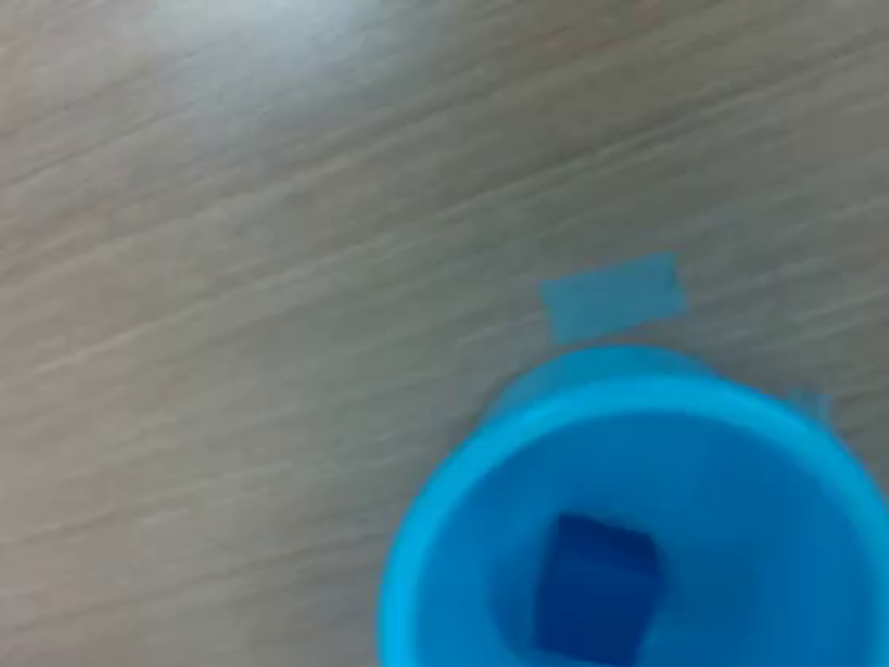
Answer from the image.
<question>If I crop a thin strip at a time from the left side, which of the blue cup or the blue cube at (600, 583) stays in the picture longer?</question>
<answer>the blue cup</answer>
<question>If this photo were printed across a two-page spread, which page would the blue cup be on, left or right?</question>
<answer>right</answer>
